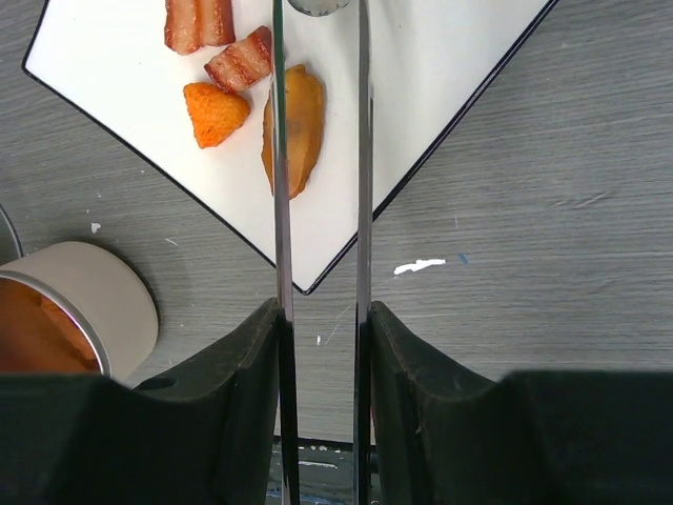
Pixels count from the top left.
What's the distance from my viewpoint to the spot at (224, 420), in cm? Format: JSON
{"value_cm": 7}
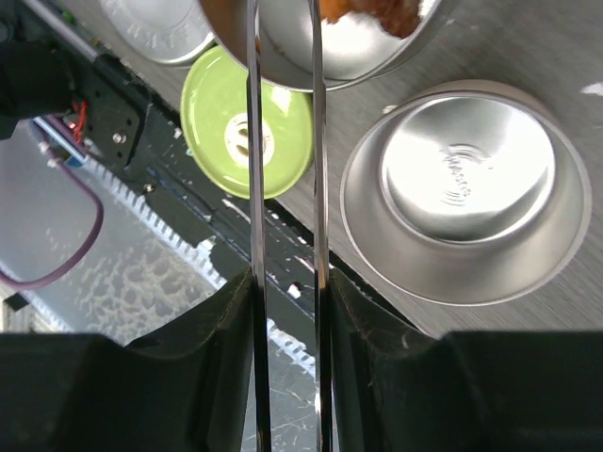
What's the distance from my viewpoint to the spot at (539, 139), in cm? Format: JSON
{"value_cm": 20}
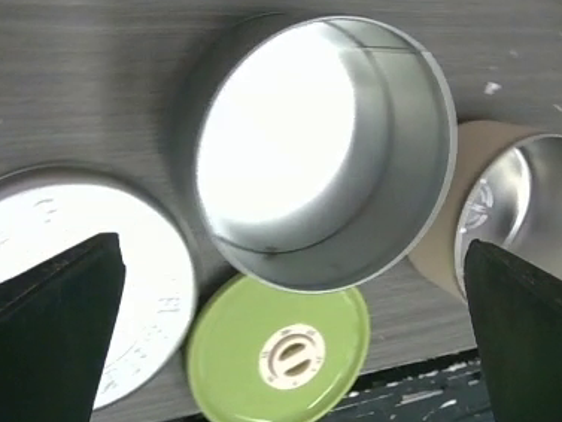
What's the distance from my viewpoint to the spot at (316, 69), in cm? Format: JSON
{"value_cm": 32}
